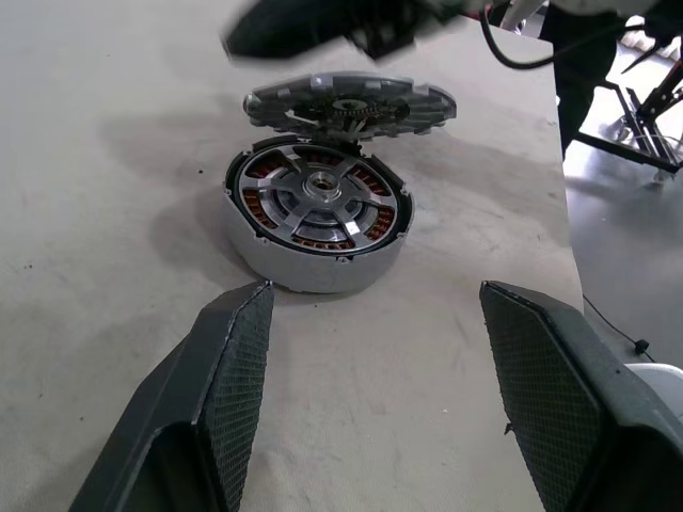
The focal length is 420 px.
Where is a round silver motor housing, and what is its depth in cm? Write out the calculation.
Location: (321, 213)
Edges: (228, 203), (407, 230)
Apparent size = sqrt((407 - 228)^2 + (230 - 203)^2) = 181 px
Actual size: about 7.8 cm
Distance from the camera = focal length * actual size / apparent size = 420 * 7.8 / 181 = 18.1 cm
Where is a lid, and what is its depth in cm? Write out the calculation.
Location: (345, 106)
Edges: (243, 106), (456, 106)
Apparent size = 456 - 243 = 213 px
Actual size: about 9.2 cm
Distance from the camera = focal length * actual size / apparent size = 420 * 9.2 / 213 = 18.1 cm
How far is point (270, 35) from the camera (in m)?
0.20
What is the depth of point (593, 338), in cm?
7.1
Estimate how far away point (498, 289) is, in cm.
9.7
